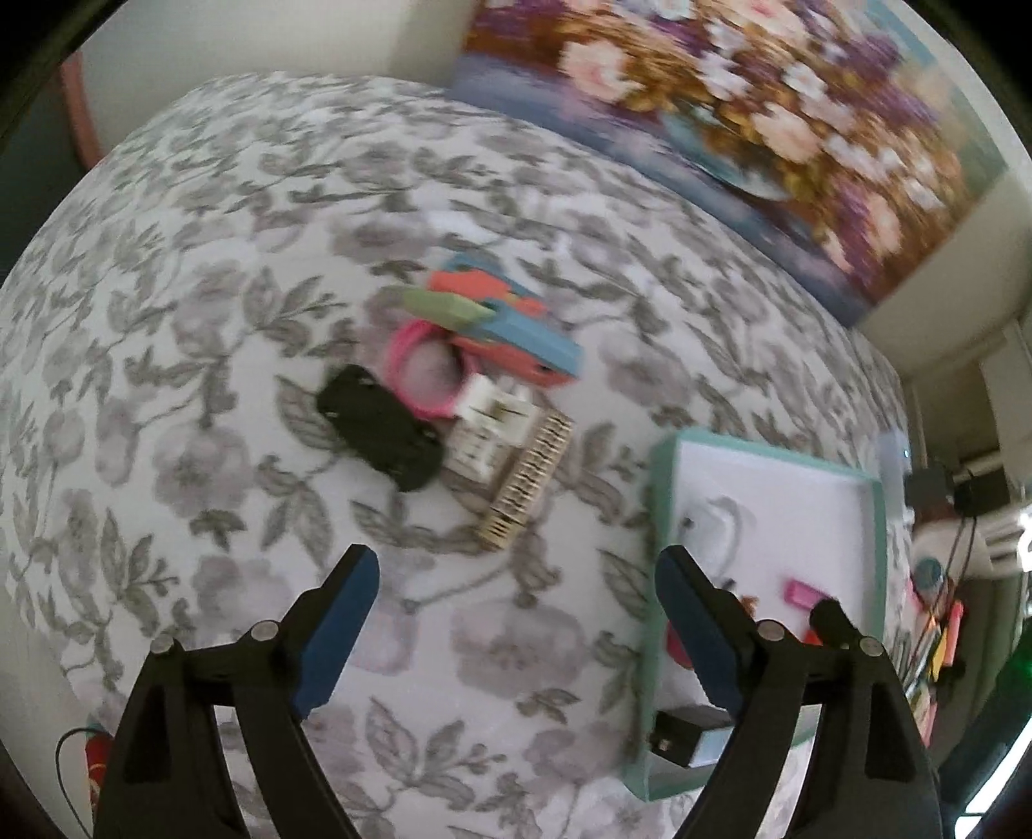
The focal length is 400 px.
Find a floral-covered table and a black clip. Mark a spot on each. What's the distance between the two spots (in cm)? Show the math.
Floral-covered table: pixel (193, 387), depth ≈ 18.4 cm
Black clip: pixel (380, 435), depth ≈ 18.3 cm
Difference across the image ≈ 13.8 cm
Depth difference = 18.4 - 18.3 = 0.1 cm
Total distance = √(difference across the image² + depth difference²) = √(13.8² + 0.1²) = 13.8 cm
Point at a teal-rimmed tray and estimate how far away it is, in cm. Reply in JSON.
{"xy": [658, 515], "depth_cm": 22.2}
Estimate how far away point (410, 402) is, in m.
0.210
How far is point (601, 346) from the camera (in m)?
0.257
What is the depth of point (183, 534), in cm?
16.1
